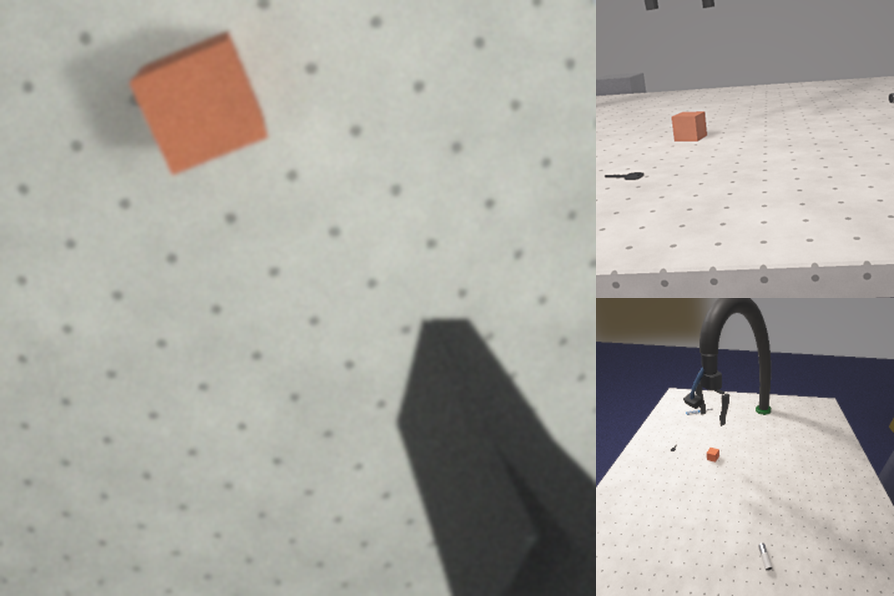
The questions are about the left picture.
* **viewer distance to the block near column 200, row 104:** 23 cm.
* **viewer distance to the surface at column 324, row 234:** 31 cm.
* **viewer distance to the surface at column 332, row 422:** 37 cm.
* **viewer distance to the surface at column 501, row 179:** 30 cm.
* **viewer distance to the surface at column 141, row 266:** 31 cm.
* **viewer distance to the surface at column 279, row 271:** 31 cm.
